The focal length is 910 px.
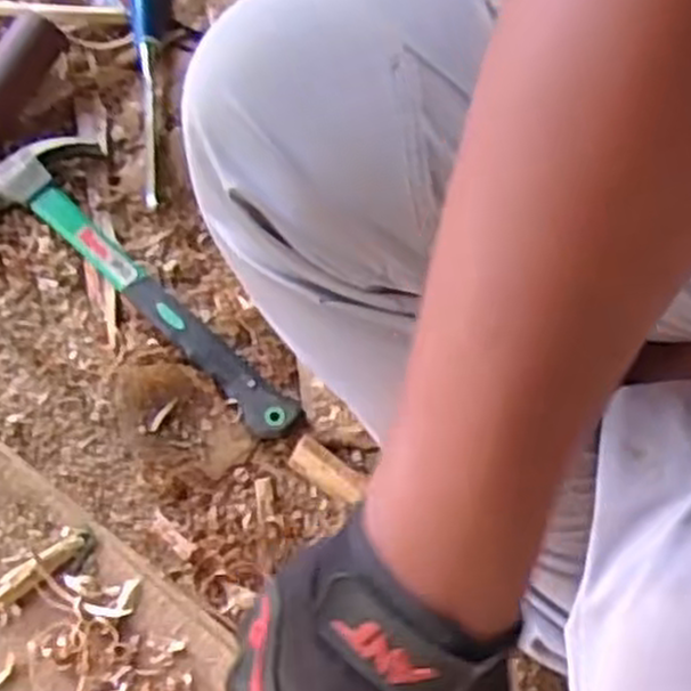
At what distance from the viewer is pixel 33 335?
62.3cm

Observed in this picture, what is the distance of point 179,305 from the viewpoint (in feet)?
2.026

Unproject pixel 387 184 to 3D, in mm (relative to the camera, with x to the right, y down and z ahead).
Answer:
(19, -73, 421)

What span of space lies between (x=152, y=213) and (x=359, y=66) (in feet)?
0.859

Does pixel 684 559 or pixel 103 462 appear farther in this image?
pixel 103 462

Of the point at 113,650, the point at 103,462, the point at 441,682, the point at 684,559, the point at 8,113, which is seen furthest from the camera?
the point at 8,113

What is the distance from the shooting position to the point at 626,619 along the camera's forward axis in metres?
0.408

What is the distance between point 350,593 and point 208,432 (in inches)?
12.93

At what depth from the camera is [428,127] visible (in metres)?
0.411

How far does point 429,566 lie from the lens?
10.36 inches

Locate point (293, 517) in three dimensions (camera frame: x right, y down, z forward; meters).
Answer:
(-0.033, 0.110, 0.579)

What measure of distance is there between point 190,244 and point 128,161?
0.260ft

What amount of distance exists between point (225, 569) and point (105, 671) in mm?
99

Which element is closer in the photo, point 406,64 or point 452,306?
point 452,306

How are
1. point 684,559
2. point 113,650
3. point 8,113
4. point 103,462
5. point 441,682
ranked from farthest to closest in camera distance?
point 8,113
point 103,462
point 113,650
point 684,559
point 441,682

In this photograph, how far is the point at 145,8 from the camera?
67.2 centimetres

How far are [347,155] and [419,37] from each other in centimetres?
6.0

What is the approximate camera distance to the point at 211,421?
1.930ft

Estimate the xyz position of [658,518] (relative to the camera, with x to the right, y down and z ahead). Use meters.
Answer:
(0.153, 0.084, 0.432)

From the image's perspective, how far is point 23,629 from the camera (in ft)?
1.688

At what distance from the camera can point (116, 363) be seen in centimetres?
60.6

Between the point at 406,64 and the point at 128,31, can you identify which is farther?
the point at 128,31

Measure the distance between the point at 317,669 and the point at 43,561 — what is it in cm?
29.3
